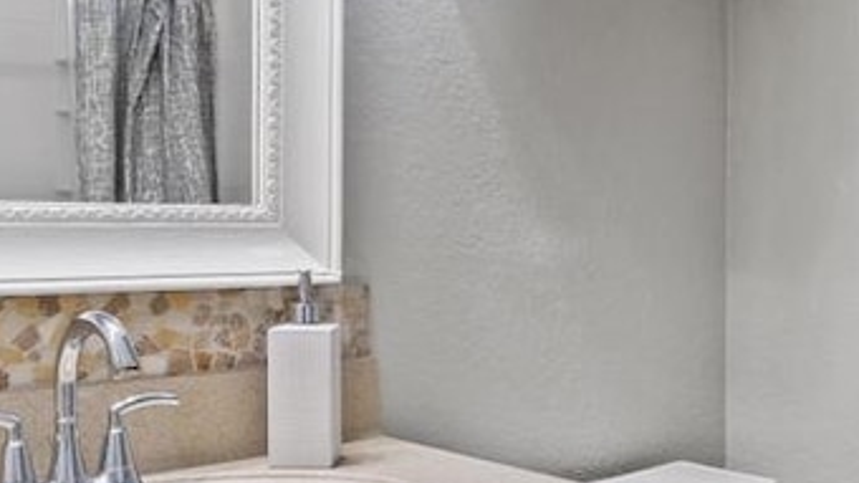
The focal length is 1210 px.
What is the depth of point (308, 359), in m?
1.34
